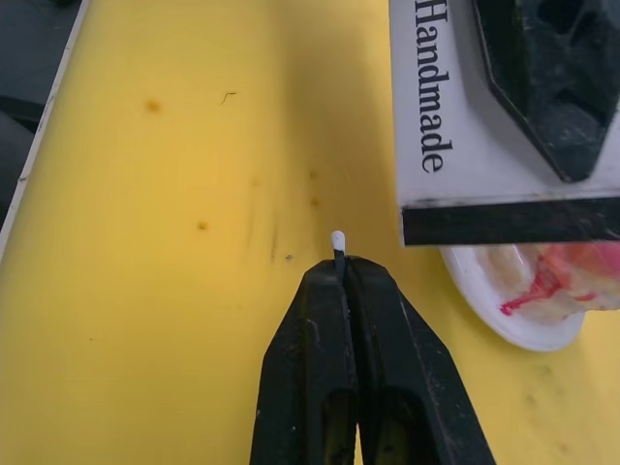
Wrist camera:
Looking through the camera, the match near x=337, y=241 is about 0.102 m away.
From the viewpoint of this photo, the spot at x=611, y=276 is 0.159 m away.
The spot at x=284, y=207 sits 0.168 m from the camera.
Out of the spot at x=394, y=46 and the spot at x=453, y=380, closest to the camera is the spot at x=453, y=380.
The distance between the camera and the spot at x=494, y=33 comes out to 0.089 m.
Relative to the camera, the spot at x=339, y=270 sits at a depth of 0.088 m.
